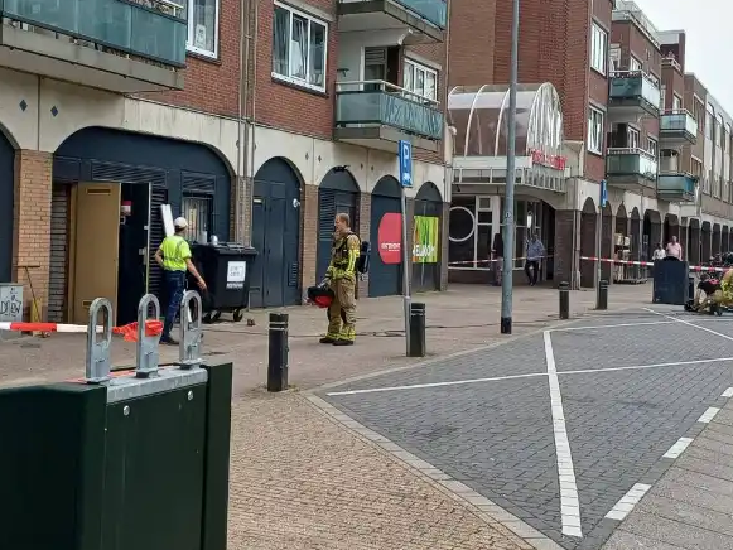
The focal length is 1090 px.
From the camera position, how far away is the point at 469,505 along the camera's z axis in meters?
6.33

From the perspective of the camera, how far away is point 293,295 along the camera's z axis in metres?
22.7

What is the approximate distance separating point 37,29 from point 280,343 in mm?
5690

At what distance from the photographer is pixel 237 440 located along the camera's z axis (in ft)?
25.9

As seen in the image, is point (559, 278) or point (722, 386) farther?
point (559, 278)

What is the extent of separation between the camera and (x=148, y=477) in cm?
306

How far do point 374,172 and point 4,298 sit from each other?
44.3ft

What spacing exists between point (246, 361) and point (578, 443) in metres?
5.33

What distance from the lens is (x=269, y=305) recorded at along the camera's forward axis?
21723 mm

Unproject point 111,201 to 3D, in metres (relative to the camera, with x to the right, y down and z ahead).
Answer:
(-3.70, -1.07, 15.61)

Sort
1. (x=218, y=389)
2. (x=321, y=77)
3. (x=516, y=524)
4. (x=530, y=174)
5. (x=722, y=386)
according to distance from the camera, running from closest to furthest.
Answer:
(x=218, y=389), (x=516, y=524), (x=722, y=386), (x=321, y=77), (x=530, y=174)

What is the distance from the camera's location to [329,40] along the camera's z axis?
23.9 m

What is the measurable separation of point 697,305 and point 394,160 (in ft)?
25.2

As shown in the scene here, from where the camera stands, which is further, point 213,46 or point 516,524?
point 213,46

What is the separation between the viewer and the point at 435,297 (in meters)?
28.2

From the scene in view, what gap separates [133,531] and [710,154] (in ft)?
246

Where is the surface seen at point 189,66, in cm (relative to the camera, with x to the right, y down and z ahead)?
(-303, -359, 1852)

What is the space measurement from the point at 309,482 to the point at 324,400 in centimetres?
330

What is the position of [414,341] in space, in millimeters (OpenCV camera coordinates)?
(586, 824, 13829)

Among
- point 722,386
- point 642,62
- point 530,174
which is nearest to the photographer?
point 722,386

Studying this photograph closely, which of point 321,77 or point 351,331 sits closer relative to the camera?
point 351,331

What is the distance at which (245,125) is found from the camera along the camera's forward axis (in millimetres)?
20305

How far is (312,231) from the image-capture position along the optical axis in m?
23.2
